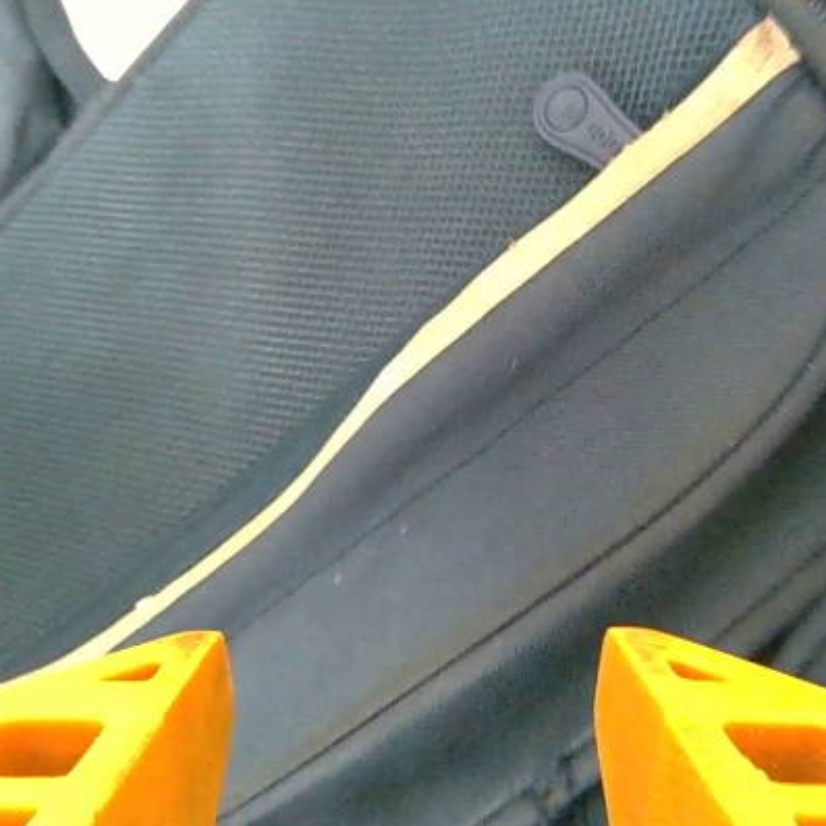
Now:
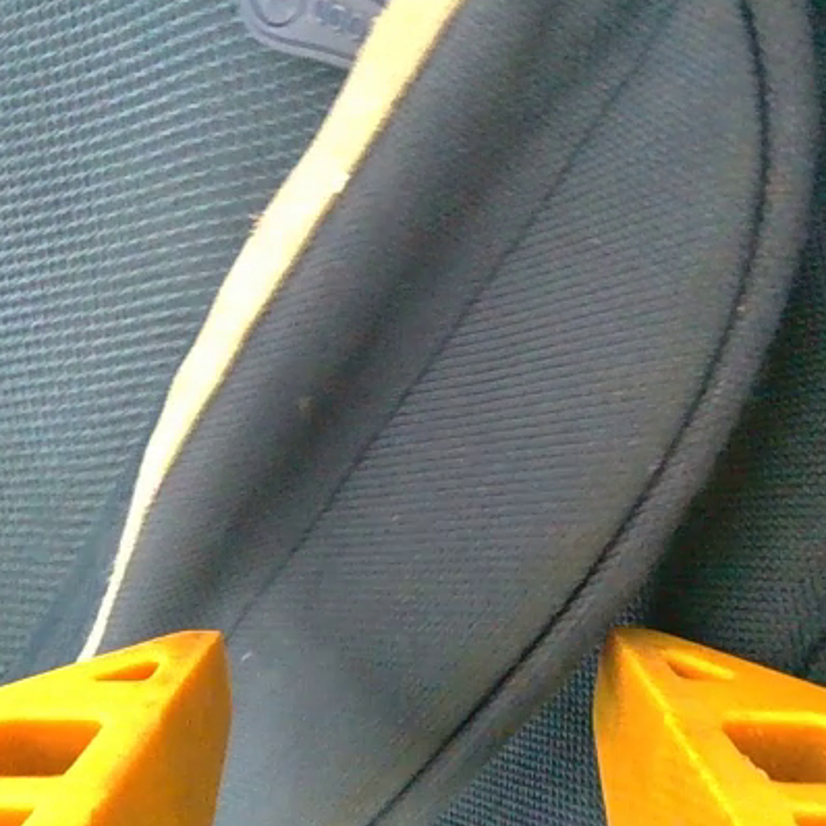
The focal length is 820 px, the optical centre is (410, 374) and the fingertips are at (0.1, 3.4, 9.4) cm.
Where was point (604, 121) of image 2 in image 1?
[755, 241]
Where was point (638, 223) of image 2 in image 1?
[759, 303]
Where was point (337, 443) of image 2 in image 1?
[519, 398]
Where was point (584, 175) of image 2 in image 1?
[733, 269]
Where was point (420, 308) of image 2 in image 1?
[604, 323]
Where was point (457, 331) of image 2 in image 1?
[622, 345]
